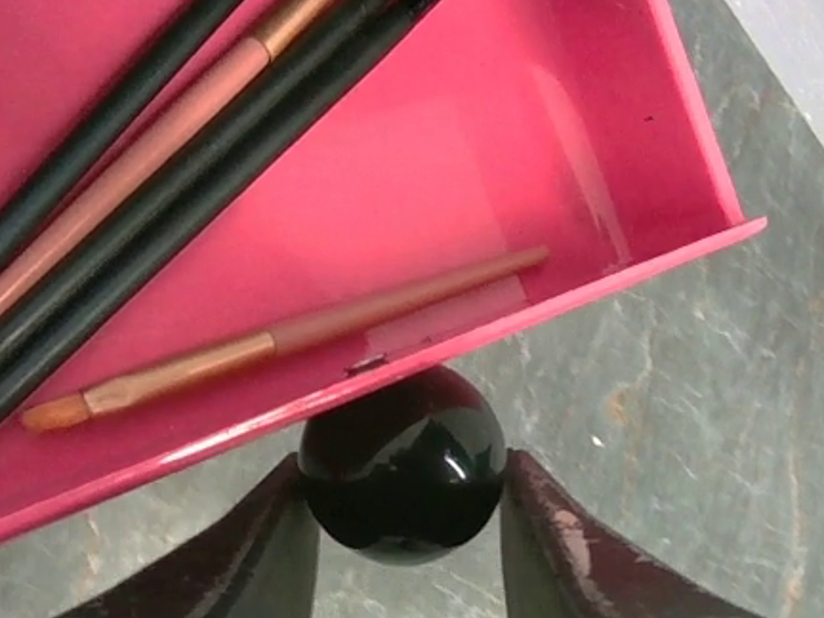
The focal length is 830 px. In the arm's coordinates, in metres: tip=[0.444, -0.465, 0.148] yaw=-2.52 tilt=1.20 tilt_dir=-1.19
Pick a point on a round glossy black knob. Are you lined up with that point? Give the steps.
Round glossy black knob: pixel (401, 454)
Where the gripper would land, going straight down: (406, 466)
Gap right in the image ≈ -0.013 m
Gap up in the image ≈ -0.001 m
Image right, in the arm's axes = (cos(yaw), sin(yaw)) = (cos(-2.52), sin(-2.52)) = (-0.813, -0.582)
Image up, in the arm's axes = (-sin(yaw), cos(yaw)) = (0.582, -0.813)
Move = gap right × image right + gap up × image up = -0.013 × (-0.813, -0.582) + (-0.001) × (0.582, -0.813) = (0.010, 0.008) m
New position = tip + move = (0.444, -0.465) + (0.010, 0.008) = (0.454, -0.457) m
Length of the move = √(0.010² + 0.008²) = 0.013 m
Lined up (within 0.02 m)? 0.013 < 0.02, so yes
